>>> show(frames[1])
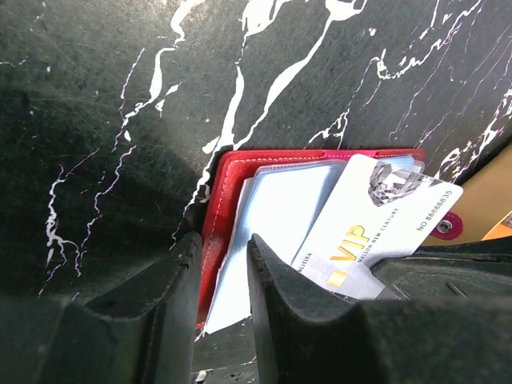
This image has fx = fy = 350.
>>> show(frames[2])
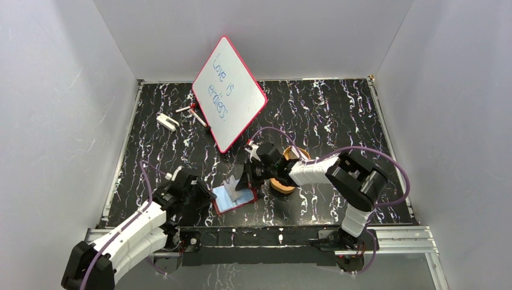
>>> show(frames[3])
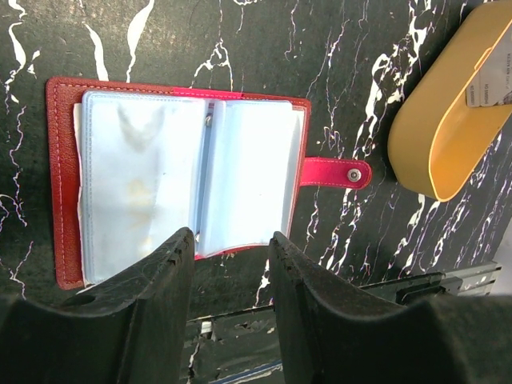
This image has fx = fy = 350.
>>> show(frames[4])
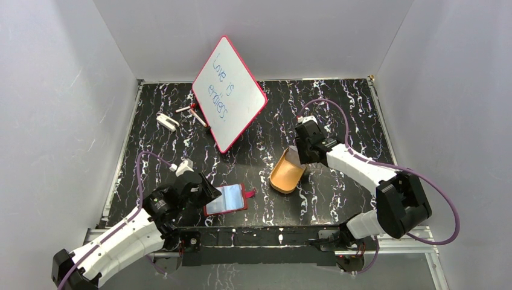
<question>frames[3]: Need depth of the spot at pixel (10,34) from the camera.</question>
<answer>The range from the camera to the spot at pixel (10,34) is 13 cm.</answer>
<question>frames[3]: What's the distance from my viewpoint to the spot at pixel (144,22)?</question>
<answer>The spot at pixel (144,22) appears at a camera distance of 16 cm.</answer>
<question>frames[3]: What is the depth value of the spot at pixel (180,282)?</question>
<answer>Looking through the camera, the spot at pixel (180,282) is about 11 cm away.</answer>
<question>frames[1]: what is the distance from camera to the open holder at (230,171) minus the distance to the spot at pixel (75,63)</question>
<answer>Compared with the spot at pixel (75,63), the open holder at (230,171) is farther from the lens by 5 cm.</answer>
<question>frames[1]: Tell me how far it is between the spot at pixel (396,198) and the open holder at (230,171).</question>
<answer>The distance from the spot at pixel (396,198) to the open holder at (230,171) is 8 cm.</answer>
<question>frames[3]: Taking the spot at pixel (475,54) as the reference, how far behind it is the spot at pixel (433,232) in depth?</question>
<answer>The spot at pixel (433,232) is more remote from the camera than the spot at pixel (475,54) by 16 cm.</answer>
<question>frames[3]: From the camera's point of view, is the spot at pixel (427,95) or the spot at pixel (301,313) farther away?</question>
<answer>Looking at the spot at pixel (301,313) and the spot at pixel (427,95), the one further back is the spot at pixel (427,95).</answer>
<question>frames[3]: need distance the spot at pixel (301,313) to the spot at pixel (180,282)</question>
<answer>As the crow flies, the spot at pixel (301,313) to the spot at pixel (180,282) is 5 cm.</answer>
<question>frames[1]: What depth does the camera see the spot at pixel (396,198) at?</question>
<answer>From the lens, the spot at pixel (396,198) is about 17 cm away.</answer>
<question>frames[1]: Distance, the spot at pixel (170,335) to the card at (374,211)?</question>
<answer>Going straight from the spot at pixel (170,335) to the card at (374,211) covers 13 cm.</answer>
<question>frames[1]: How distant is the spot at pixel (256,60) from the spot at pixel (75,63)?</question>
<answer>The distance separating the spot at pixel (75,63) and the spot at pixel (256,60) is roughly 6 cm.</answer>
